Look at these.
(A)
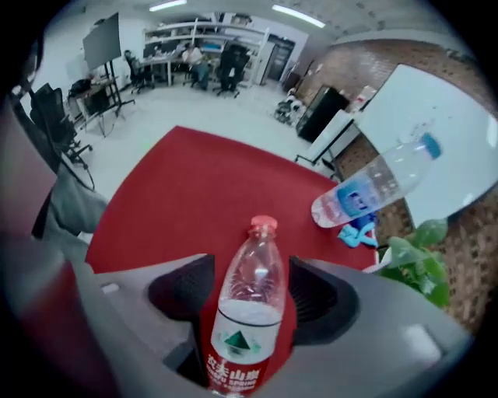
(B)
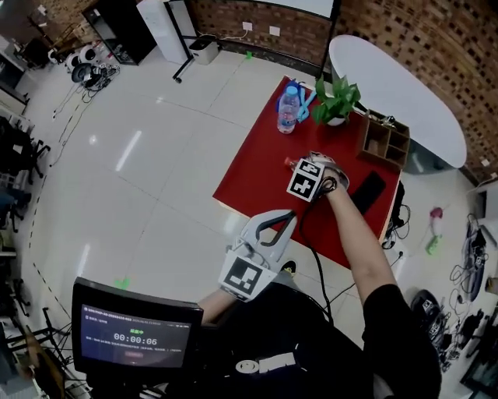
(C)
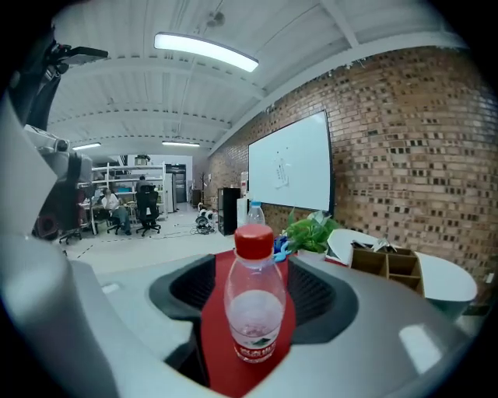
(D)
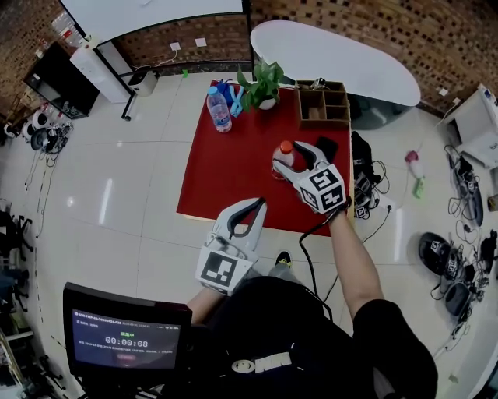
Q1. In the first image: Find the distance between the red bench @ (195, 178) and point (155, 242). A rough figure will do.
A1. 0.11 metres.

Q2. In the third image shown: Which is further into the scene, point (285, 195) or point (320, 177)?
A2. Point (285, 195).

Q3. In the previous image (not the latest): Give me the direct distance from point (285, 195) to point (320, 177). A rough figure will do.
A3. 0.43 metres.

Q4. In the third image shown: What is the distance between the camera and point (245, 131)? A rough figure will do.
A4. 2.38 metres.

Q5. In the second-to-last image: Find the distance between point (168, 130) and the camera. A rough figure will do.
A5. 2.93 metres.

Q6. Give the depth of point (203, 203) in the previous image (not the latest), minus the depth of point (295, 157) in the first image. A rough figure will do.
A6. 3.00 metres.

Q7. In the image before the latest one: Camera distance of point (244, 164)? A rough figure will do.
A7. 2.49 metres.

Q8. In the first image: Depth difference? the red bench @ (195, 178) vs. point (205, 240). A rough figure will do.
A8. 0.04 metres.

